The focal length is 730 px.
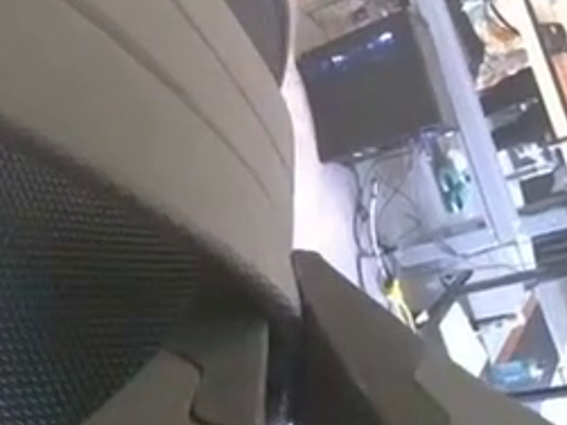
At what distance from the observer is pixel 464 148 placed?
2983 millimetres

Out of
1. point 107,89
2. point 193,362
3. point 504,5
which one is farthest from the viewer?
point 504,5

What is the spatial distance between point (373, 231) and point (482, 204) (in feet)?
1.458

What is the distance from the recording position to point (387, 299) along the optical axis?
309.8cm

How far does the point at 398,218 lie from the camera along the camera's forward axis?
3.225 metres

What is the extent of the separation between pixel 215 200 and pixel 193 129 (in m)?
0.011

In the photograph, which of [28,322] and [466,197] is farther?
[466,197]

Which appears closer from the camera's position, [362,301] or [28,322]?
[362,301]

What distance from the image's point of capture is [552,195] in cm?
295.9

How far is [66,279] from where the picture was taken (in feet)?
0.409

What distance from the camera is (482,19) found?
9.703ft

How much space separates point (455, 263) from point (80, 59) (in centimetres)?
341.8

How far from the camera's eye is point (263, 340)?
78mm

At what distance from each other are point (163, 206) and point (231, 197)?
0.016 meters

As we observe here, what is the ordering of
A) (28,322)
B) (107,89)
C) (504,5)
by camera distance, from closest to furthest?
(107,89) < (28,322) < (504,5)

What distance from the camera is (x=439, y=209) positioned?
10.424 feet

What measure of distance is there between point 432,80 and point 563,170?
614mm

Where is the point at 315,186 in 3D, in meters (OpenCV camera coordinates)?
(0.112, -0.103, 2.854)

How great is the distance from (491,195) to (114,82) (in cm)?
302.2

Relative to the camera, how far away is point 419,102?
2.774m

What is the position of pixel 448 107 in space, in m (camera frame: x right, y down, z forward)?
(0.608, -0.398, 2.844)

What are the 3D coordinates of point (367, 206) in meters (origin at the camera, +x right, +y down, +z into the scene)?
(0.342, -0.029, 3.193)
